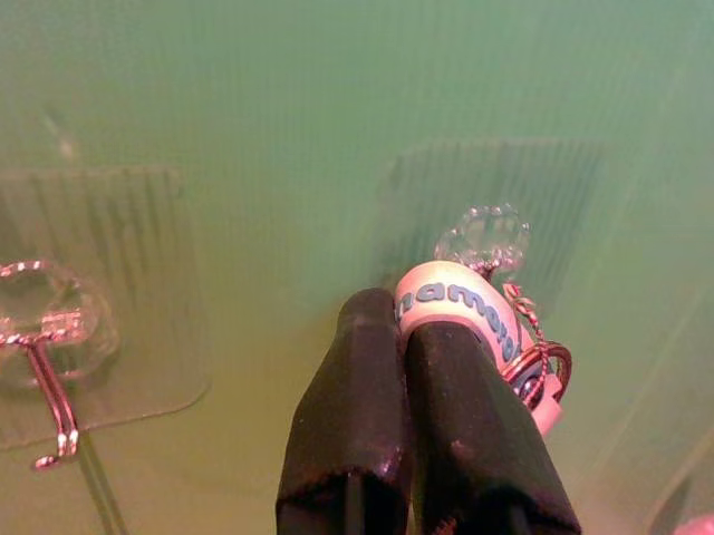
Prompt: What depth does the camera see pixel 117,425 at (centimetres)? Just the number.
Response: 10.1

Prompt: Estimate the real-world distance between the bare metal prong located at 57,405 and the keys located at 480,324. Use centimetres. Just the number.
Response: 8.7

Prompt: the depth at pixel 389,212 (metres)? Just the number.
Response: 0.093

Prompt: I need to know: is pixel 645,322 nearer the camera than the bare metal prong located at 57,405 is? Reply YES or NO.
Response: NO

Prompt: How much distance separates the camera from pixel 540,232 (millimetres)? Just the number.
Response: 110

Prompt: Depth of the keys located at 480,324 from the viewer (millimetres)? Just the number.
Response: 92

